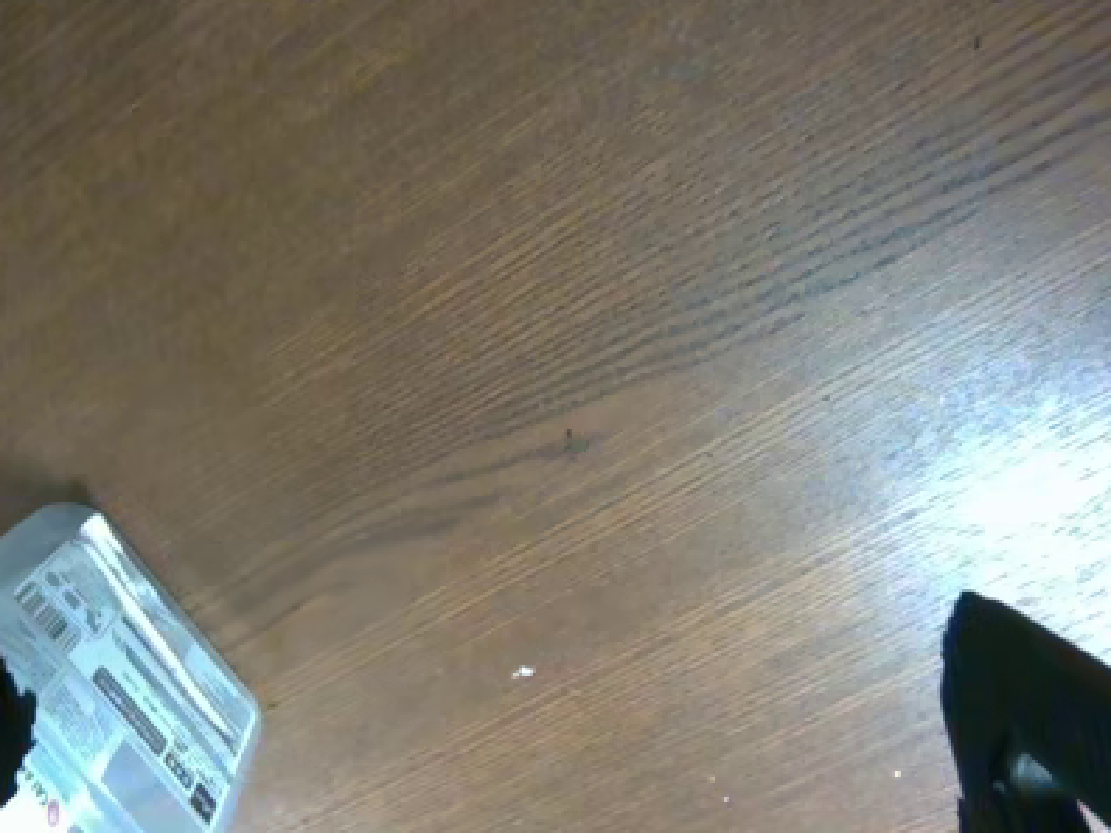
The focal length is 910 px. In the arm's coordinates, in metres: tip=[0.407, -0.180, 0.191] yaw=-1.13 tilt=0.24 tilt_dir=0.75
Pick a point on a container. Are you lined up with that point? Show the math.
Container: pixel (138, 761)
Spot straight below the gripper: (488, 311)
Gap right in the picture ≈ -0.094 m
Gap up in the picture ≈ -0.117 m
Picture right, in the arm's axes = (cos(yaw), sin(yaw)) = (cos(-1.13), sin(-1.13)) = (0.427, -0.904)
Picture up, in the arm's axes = (-sin(yaw), cos(yaw)) = (0.904, 0.427)
Move = gap right × picture right + gap up × picture up = -0.094 × (0.427, -0.904) + (-0.117) × (0.904, 0.427) = (-0.146, 0.035) m
Goal = tip + move = (0.407, -0.180) + (-0.146, 0.035) = (0.261, -0.145) m
Distance to move = √((-0.146)² + 0.035²) = 0.150 m
Lined up (within 0.02 m)? 0.150 ≥ 0.02, so no
